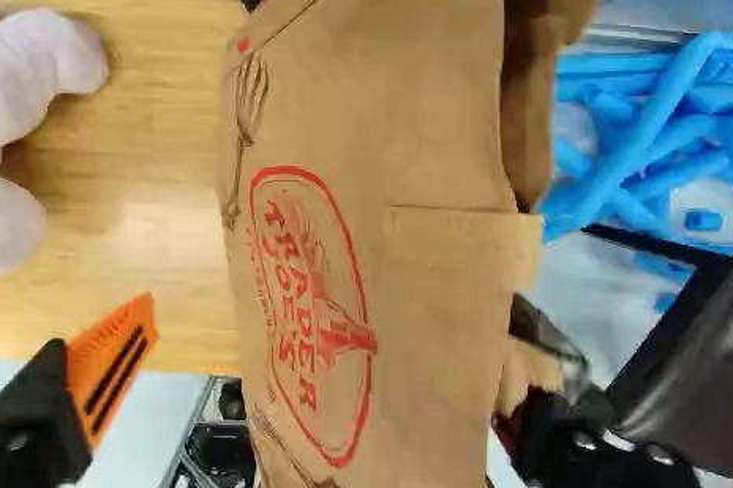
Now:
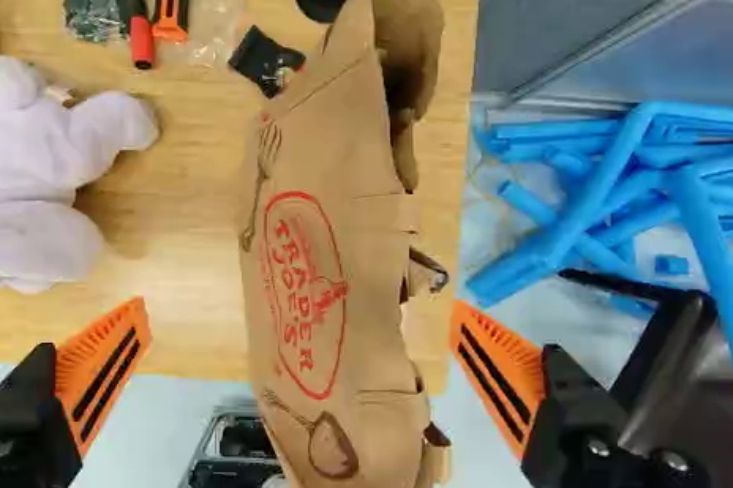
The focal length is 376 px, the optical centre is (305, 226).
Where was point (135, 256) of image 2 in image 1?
[94, 231]
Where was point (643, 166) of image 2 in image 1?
[693, 110]
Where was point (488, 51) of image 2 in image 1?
out of view
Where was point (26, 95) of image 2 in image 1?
out of view
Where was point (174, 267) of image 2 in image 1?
[143, 244]
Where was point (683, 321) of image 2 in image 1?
[724, 289]
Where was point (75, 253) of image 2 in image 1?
[2, 237]
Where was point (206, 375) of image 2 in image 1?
[189, 368]
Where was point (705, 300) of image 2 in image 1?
out of view
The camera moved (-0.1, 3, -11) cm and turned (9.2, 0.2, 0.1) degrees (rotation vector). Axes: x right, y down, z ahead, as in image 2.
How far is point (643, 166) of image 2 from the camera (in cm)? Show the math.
Same point in image 1: (693, 110)
Lens distortion: too large to triangulate
Depth: about 106.6 cm
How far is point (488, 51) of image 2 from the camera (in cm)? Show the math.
Same point in image 1: out of view, so can't triangulate
Depth: about 86.7 cm
